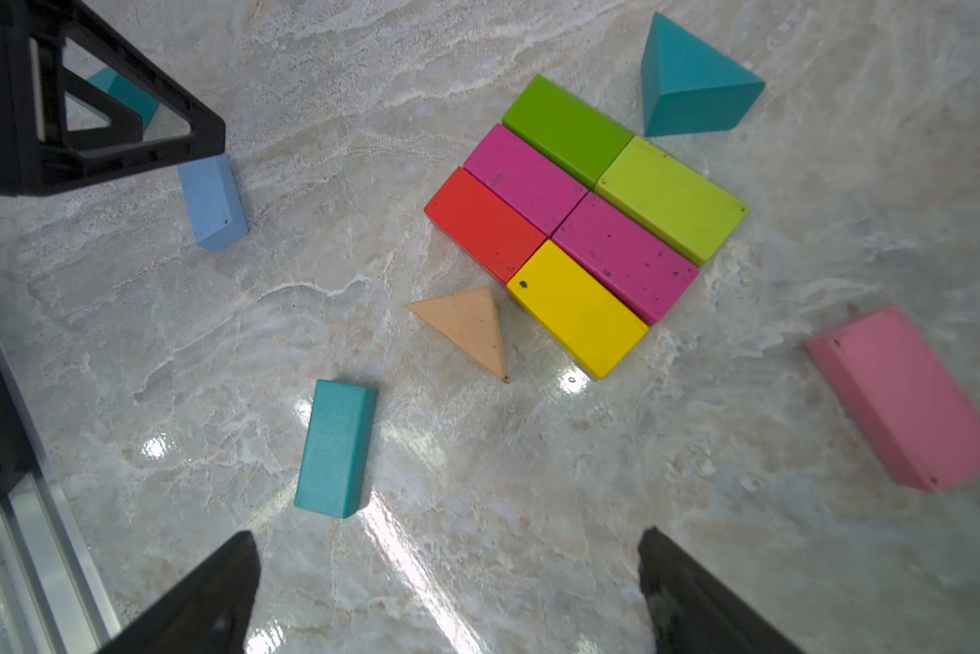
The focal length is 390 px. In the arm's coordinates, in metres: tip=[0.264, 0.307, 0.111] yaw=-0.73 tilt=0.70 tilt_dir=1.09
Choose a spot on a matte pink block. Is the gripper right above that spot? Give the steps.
Matte pink block: pixel (631, 261)
Going straight down, the gripper lands at: (497, 485)
Error right in the picture ≈ 0.065 m
Error up in the picture ≈ 0.097 m
Picture right, in the arm's axes = (cos(yaw), sin(yaw)) = (cos(-0.73), sin(-0.73)) = (0.745, -0.667)
Picture up, in the arm's axes = (-sin(yaw), cos(yaw)) = (0.667, 0.745)
Move = error right * picture right + error up * picture up = 0.065 * (0.745, -0.667) + 0.097 * (0.667, 0.745) = (0.113, 0.029) m
Target = tip + move = (0.264, 0.307) + (0.113, 0.029) = (0.377, 0.336) m
Distance to move = sqrt(0.113^2 + 0.029^2) = 0.117 m
Lined up (within 0.02 m)? 0.117 >= 0.02, so no
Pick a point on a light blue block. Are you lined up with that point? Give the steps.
Light blue block: pixel (211, 195)
Going straight down, the gripper lands at: (497, 485)
Error right in the picture ≈ -0.172 m
Error up in the picture ≈ 0.153 m
Picture right, in the arm's axes = (cos(yaw), sin(yaw)) = (cos(-0.73), sin(-0.73)) = (0.745, -0.667)
Picture up, in the arm's axes = (-sin(yaw), cos(yaw)) = (0.667, 0.745)
Move = error right * picture right + error up * picture up = -0.172 * (0.745, -0.667) + 0.153 * (0.667, 0.745) = (-0.026, 0.229) m
Target = tip + move = (0.264, 0.307) + (-0.026, 0.229) = (0.238, 0.536) m
Distance to move = sqrt((-0.026)^2 + 0.229^2) = 0.230 m
Lined up (within 0.02 m)? 0.230 >= 0.02, so no
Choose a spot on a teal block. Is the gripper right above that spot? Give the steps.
Teal block: pixel (334, 455)
Going straight down, the gripper lands at: (497, 485)
Error right in the picture ≈ -0.080 m
Error up in the picture ≈ 0.013 m
Picture right, in the arm's axes = (cos(yaw), sin(yaw)) = (cos(-0.73), sin(-0.73)) = (0.745, -0.667)
Picture up, in the arm's axes = (-sin(yaw), cos(yaw)) = (0.667, 0.745)
Move = error right * picture right + error up * picture up = -0.080 * (0.745, -0.667) + 0.013 * (0.667, 0.745) = (-0.051, 0.063) m
Target = tip + move = (0.264, 0.307) + (-0.051, 0.063) = (0.213, 0.370) m
Distance to move = sqrt((-0.051)^2 + 0.063^2) = 0.081 m
Lined up (within 0.02 m)? 0.081 >= 0.02, so no
